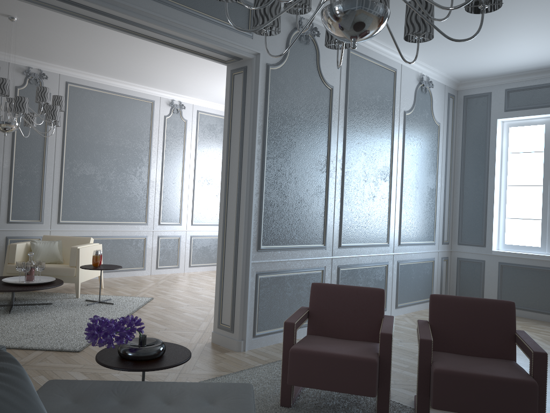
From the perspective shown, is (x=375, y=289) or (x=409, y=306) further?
(x=409, y=306)

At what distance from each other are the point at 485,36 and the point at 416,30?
297 centimetres

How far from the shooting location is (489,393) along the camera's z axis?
84.7 inches

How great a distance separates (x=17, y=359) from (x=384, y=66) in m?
4.02

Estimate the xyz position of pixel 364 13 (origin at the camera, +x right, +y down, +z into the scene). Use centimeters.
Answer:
(29, -59, 152)

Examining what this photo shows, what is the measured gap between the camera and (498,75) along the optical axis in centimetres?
554

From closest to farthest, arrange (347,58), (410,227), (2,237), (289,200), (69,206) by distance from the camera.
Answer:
(289,200)
(347,58)
(410,227)
(2,237)
(69,206)

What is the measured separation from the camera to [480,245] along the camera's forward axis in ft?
18.6

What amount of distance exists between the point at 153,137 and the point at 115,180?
0.89 meters

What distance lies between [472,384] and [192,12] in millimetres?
2724

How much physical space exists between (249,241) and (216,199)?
4.42 meters

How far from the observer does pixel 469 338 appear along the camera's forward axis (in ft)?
8.59

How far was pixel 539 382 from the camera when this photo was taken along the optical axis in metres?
2.21

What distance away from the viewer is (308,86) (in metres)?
4.00

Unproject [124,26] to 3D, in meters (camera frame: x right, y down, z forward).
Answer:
(-0.96, -1.10, 3.04)

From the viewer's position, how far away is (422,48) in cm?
476

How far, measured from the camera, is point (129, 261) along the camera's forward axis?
6826 mm

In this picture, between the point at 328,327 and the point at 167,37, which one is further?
the point at 167,37

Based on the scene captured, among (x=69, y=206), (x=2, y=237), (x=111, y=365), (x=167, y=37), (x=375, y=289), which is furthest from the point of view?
(x=69, y=206)

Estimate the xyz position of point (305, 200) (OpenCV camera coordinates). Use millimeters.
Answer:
(260, 22, 4004)

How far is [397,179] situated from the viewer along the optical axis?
16.5 feet

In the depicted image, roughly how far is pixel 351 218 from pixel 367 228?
0.90 feet

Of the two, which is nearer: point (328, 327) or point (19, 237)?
point (328, 327)
